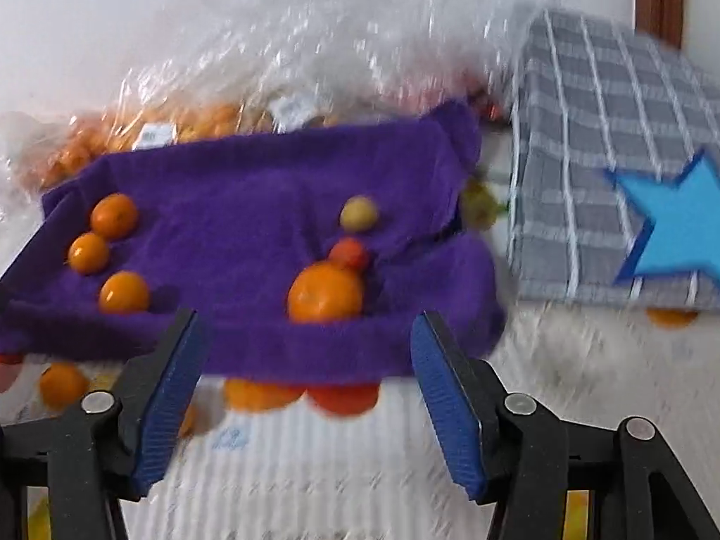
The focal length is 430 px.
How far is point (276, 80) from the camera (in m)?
0.424
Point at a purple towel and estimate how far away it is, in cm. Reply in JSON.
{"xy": [234, 215], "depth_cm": 33.9}
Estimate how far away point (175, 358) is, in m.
0.089
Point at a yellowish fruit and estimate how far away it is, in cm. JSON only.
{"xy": [360, 215], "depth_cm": 28.4}
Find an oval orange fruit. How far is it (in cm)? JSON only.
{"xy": [324, 292], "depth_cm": 21.6}
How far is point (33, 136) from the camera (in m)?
0.432
